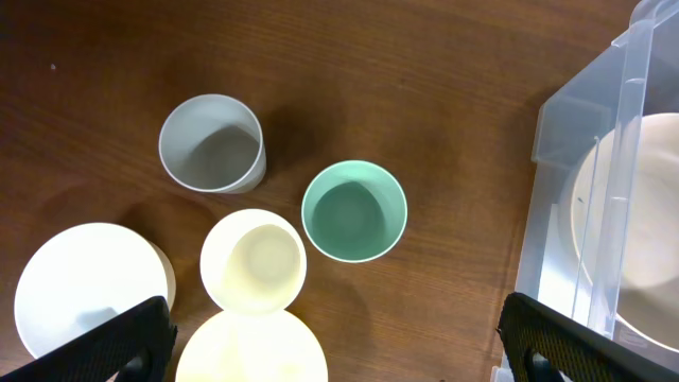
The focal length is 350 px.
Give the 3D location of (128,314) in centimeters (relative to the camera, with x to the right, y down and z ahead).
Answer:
(-4.9, 2.8, 7.9)

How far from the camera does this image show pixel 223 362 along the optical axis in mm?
314

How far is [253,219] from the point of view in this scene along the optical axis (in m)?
0.274

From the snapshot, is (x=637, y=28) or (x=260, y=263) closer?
(x=637, y=28)

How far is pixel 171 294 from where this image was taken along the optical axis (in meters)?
0.298

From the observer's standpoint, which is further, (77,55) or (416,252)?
(77,55)

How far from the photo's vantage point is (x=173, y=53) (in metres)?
0.361

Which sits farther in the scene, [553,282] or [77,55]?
[77,55]

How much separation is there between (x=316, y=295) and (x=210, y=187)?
5.53 inches

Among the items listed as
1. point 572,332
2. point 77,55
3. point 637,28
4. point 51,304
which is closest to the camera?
point 572,332

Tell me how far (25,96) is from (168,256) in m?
0.225

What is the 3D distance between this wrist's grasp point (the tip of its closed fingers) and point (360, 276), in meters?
0.241

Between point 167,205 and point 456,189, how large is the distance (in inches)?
11.31

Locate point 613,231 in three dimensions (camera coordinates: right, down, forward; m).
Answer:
(0.163, 0.024, 0.203)

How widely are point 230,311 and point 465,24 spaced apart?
0.368m

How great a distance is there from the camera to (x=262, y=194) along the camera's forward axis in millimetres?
340

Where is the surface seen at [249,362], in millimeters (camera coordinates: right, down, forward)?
(-83, 156, 315)

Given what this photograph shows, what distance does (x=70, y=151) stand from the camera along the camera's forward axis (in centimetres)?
34.1

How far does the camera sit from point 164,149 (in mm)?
259

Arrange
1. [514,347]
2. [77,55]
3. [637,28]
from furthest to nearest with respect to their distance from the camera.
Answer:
1. [77,55]
2. [637,28]
3. [514,347]

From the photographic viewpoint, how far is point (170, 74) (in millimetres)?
357

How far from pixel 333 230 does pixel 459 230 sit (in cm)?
12.5

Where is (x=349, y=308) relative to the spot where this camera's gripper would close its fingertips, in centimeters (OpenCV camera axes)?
(1.0, 7.6, 23.1)

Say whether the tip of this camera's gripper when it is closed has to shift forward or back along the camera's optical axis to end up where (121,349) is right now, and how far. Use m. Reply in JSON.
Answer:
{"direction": "back", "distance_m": 0.022}

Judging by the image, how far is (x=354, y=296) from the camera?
32.8cm

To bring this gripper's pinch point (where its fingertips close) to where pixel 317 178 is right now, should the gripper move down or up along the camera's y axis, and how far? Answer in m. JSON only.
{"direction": "up", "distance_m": 0.044}

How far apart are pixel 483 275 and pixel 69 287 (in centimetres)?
38.6
